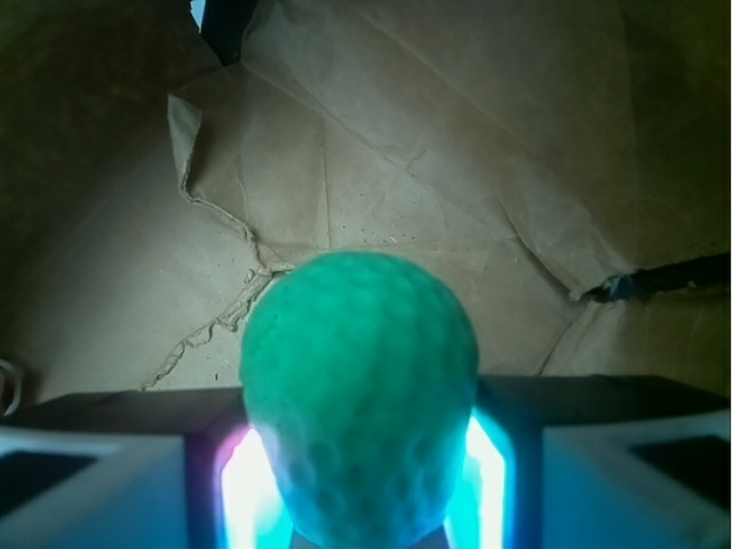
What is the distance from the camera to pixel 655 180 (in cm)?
7.9

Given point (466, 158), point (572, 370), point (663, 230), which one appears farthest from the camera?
point (466, 158)

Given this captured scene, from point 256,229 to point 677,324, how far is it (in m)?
0.122

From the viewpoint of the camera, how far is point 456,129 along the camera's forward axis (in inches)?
4.85

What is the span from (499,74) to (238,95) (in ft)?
0.307

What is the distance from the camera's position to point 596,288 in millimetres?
99

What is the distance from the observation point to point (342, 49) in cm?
12.6

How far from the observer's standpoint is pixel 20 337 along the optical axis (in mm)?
129

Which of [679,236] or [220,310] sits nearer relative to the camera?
[679,236]

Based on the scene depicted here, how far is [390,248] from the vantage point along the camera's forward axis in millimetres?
130

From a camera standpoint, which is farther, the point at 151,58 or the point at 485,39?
the point at 151,58

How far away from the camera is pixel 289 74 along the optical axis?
5.45 inches

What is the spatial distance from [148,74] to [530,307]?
160mm

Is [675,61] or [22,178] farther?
[22,178]

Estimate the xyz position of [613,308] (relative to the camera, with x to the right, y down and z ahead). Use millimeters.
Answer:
(72, 7, 99)

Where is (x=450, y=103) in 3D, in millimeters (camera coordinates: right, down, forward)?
(33, -56, 118)

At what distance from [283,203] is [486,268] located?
0.241 feet

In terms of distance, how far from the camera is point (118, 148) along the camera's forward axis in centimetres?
14.0

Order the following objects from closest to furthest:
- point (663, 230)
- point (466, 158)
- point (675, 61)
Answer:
point (675, 61) < point (663, 230) < point (466, 158)

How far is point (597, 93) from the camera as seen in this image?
0.262ft

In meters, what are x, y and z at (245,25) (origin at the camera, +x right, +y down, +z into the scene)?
(-0.038, -0.094, 0.134)

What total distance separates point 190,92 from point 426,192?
0.094m

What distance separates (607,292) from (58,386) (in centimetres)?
17.6
